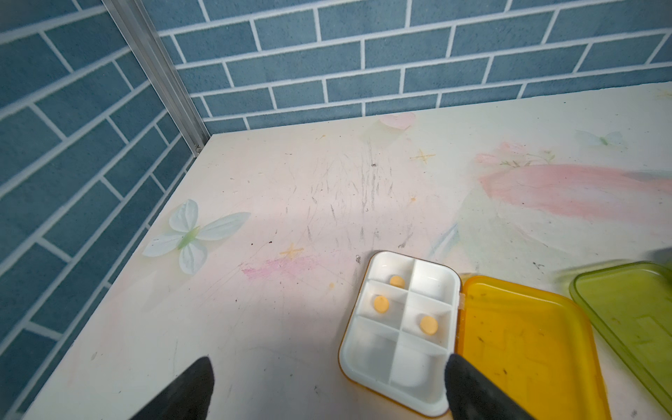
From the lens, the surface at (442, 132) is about 12.6 inches away.
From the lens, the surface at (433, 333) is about 6.4 inches away.
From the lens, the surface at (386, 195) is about 10.1 inches away.
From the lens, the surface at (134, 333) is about 7.8 inches away.
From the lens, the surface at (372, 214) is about 9.6 inches away.
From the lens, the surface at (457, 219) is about 8.8 inches away.
